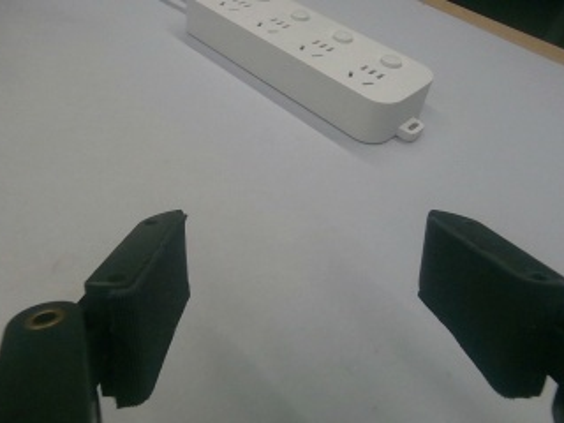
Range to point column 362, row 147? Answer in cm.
Maybe 24 cm.
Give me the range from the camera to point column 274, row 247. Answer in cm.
19 cm.
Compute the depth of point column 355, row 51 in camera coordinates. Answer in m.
That's 0.26 m.
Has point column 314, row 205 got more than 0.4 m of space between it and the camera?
no
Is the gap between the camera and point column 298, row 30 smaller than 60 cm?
yes
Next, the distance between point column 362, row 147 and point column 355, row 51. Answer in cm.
I get 7 cm.
